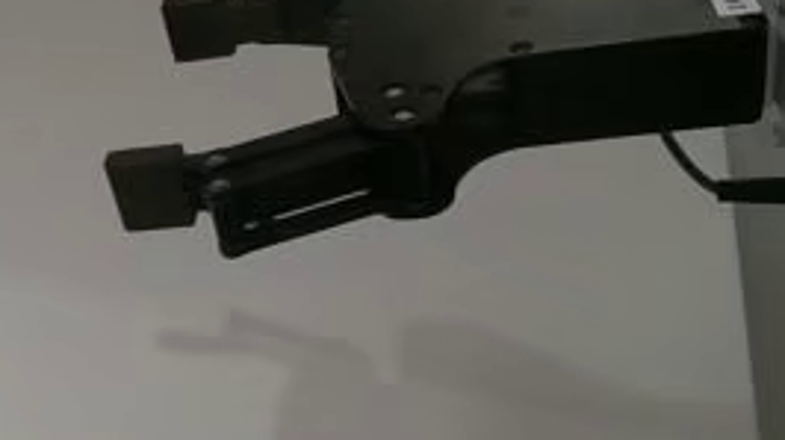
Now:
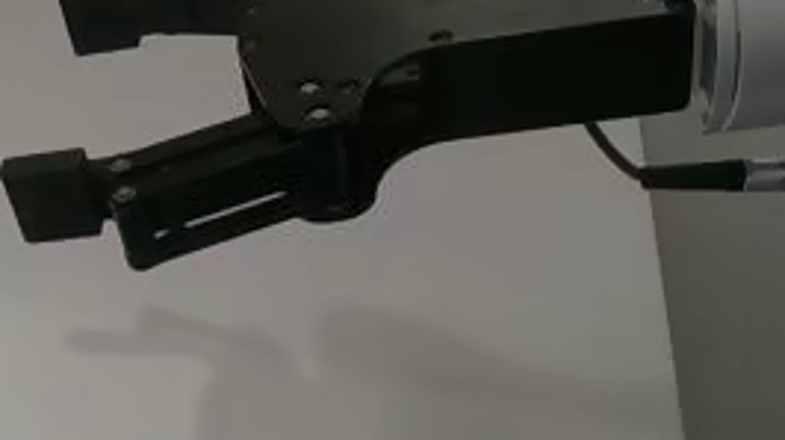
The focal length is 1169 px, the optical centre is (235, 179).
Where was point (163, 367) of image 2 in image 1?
[247, 369]
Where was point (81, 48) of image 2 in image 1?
[180, 55]
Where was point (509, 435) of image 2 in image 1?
out of view
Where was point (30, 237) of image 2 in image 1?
[129, 226]
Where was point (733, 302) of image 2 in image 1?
out of view
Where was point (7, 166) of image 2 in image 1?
[110, 158]
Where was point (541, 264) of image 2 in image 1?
[621, 285]
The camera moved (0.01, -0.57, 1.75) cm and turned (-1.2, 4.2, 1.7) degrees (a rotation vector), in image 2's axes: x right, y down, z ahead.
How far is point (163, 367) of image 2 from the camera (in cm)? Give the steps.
In image 1: (247, 369)
Lens distortion: small
Corrected for the turn = (247, 369) rotated by (1.2, -4.2, -1.7) degrees = (167, 345)
Shift in y = 345 − 367 = -22 px
Pixels from centre = 345 − 179 = 166 px
Depth = (focal length × move down − pixels from centre × move ahead) ÷ shift = (1169 × (-0.57) − 166 × 1.75) ÷ (-22) = (-666.33 − 290.5) ÷ (-22) = -956.83 ÷ (-22) = 43.5 cm
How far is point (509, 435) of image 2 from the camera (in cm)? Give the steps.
In image 1: out of view, so can't triangulate
Depth ≈ 41.4 cm
